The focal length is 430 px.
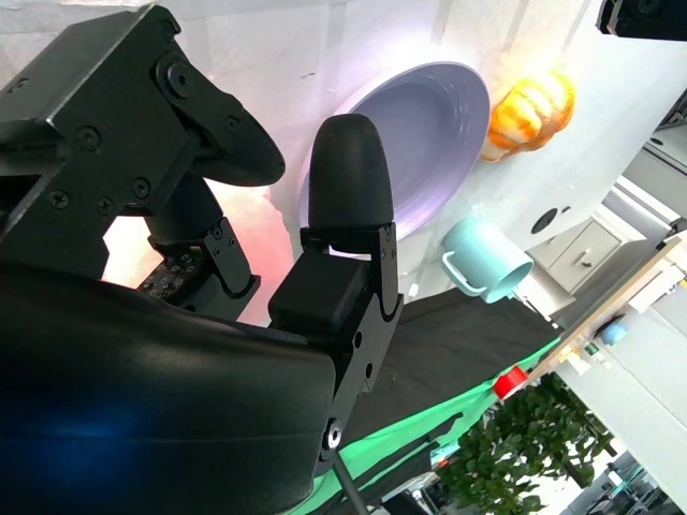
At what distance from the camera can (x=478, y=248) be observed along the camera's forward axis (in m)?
0.524

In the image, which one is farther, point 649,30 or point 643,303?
point 643,303

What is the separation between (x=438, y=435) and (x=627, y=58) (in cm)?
100.0

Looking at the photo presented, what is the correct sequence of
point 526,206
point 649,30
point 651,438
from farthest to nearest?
point 651,438, point 526,206, point 649,30

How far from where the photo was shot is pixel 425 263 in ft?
1.934

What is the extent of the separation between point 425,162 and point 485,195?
0.167 meters

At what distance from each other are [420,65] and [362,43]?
0.042 meters

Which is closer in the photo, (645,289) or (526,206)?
(526,206)

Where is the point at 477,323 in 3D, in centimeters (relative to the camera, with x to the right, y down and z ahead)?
(32.9, 15.9, 106.7)

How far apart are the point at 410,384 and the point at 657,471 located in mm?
2216

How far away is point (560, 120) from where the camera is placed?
40.6 cm

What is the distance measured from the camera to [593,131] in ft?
1.910

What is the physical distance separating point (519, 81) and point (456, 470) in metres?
4.324

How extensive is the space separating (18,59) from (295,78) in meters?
0.145

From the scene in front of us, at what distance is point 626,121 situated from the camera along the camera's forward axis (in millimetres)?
623

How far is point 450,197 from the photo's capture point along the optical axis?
438 millimetres

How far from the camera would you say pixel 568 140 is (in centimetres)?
55.6

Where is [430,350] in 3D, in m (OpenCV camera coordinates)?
(0.195, 0.208, 0.980)

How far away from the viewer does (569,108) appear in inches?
15.70

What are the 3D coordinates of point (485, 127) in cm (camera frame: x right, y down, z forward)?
(12.6, -12.1, 38.1)

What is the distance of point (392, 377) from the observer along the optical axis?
912 mm

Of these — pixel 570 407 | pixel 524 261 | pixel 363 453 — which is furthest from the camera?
pixel 570 407

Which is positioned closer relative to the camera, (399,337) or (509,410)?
(399,337)
